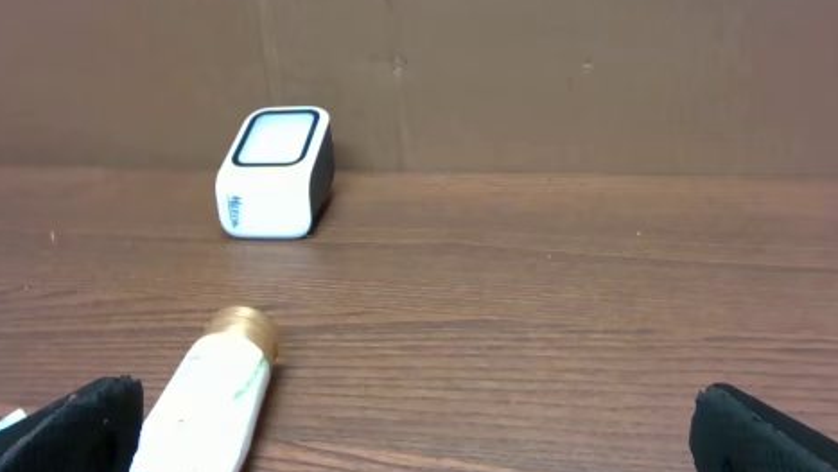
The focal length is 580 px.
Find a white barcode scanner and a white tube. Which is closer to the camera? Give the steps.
White barcode scanner: at (275, 173), depth ≈ 52.3 cm
White tube: at (196, 435), depth ≈ 28.9 cm
Compare the depths: 28.9 < 52.3
Closer: white tube
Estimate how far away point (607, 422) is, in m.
0.321
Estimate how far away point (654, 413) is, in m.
0.325
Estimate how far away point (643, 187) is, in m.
0.587
